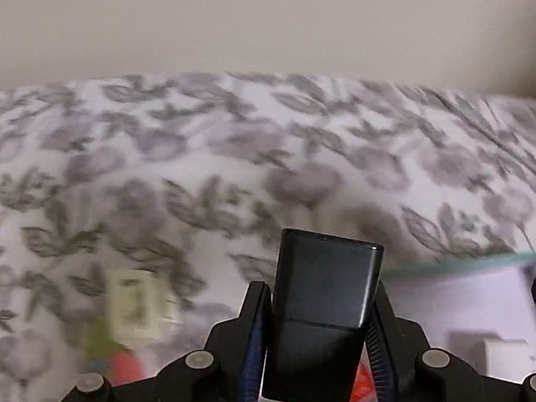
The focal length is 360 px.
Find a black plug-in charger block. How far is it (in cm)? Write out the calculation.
Location: (328, 276)
Edges: (272, 313), (365, 328)
Apparent size = √((365 - 272)² + (328 - 313)²) = 94 px
Physical size ≈ 2.7 cm
Distance from the camera = focal length · physical size / apparent size = 360 · 2.7 / 94 = 10.3 cm
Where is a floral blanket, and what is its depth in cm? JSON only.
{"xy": [71, 194], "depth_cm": 28.8}
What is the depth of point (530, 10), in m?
0.37
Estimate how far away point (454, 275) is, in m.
0.27
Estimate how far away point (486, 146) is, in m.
0.38
